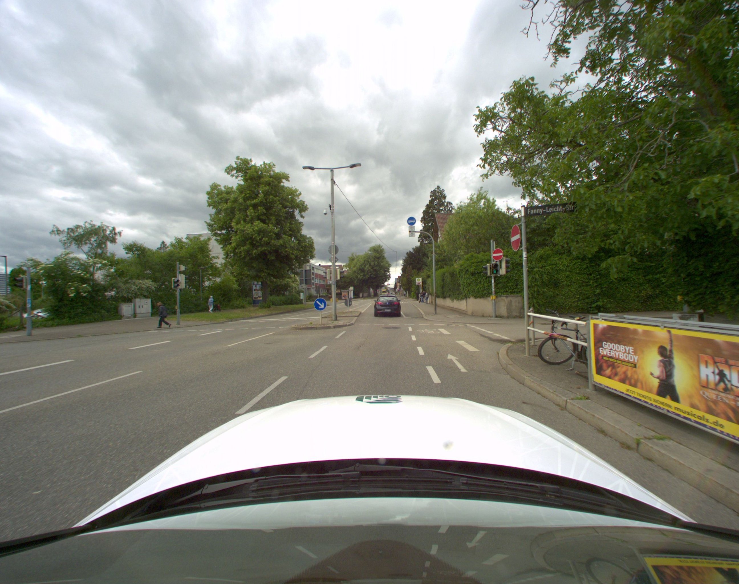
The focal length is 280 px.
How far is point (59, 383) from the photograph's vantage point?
207 inches

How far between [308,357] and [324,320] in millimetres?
9374

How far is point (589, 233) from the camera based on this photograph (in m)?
6.06

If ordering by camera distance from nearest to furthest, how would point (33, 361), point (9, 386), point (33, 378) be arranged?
point (9, 386) → point (33, 378) → point (33, 361)

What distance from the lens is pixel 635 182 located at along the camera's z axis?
332 centimetres

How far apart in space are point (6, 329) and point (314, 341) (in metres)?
19.4

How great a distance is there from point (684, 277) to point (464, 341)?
4.86 m

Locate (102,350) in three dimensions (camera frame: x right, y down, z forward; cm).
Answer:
(-896, 196, 911)

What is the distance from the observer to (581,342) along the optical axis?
13.3ft

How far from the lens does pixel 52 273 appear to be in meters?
16.6

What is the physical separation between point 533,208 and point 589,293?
11402 mm

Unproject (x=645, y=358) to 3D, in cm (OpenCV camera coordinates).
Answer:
(300, 75, 306)

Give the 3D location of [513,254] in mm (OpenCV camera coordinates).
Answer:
(7453, -1880, 14795)

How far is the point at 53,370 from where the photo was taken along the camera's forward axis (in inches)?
255

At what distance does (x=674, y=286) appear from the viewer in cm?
480

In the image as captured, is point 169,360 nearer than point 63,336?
Yes

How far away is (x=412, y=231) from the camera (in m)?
18.7

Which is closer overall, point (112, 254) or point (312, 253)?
point (112, 254)

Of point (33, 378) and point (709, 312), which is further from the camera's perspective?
point (33, 378)

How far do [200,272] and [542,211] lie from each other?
31842 mm

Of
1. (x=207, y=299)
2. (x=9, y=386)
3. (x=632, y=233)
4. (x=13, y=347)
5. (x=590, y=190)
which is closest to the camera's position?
(x=590, y=190)

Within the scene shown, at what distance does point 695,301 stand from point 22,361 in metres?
15.5

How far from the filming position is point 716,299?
4.19 meters
